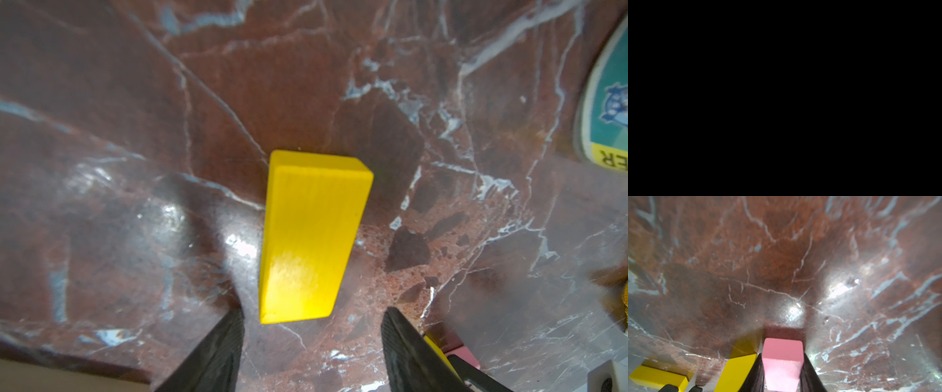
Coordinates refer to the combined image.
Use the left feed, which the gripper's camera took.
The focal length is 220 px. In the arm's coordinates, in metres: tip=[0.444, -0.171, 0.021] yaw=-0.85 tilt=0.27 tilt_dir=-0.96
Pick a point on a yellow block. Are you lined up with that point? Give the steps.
Yellow block: pixel (312, 234)
Going straight down, the gripper lands at: (307, 299)
Gap right in the picture ≈ -0.001 m
Gap up in the picture ≈ 0.047 m
Picture right, in the arm's axes = (cos(yaw), sin(yaw)) = (cos(-0.85), sin(-0.85)) = (0.660, -0.751)
Picture up, in the arm's axes = (-sin(yaw), cos(yaw)) = (0.751, 0.660)
Move = gap right × picture right + gap up × picture up = -0.001 × (0.660, -0.751) + 0.047 × (0.751, 0.660) = (0.035, 0.032) m
Target = tip + move = (0.444, -0.171) + (0.035, 0.032) = (0.479, -0.139) m
Length of the move = √(0.035² + 0.032²) = 0.047 m
Lined up (within 0.02 m)? 0.047 ≥ 0.02, so no
